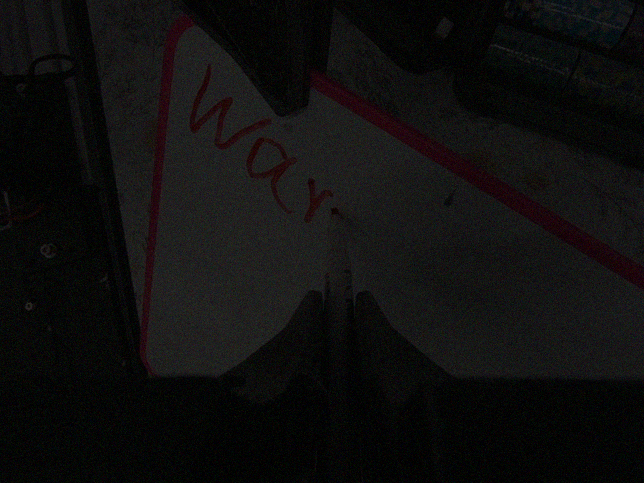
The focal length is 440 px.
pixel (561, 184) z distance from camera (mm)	382
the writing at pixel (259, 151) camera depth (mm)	202
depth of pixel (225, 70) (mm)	194
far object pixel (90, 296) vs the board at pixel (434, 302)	pixel (90, 296)
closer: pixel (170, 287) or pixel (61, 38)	pixel (170, 287)
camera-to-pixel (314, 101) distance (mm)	179
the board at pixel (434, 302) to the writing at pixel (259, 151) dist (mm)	106
